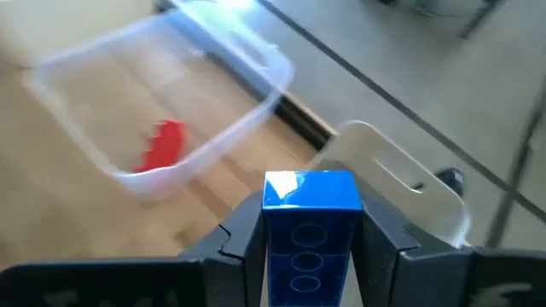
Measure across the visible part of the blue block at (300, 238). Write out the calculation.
True span ~ 2.7 cm
Opposite edges: (268, 238), (351, 238)
Span in pixels = 351 - 268 = 83 px
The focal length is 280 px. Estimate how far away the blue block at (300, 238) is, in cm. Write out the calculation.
Depth = focal length * true span / span in pixels = 280 * 2.7 / 83 = 9.1 cm
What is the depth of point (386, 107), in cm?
168.6
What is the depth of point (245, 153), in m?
0.318
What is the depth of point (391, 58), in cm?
196.7
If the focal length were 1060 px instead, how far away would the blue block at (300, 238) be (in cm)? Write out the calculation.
Depth = focal length * true span / span in pixels = 1060 * 2.7 / 83 = 34.5 cm
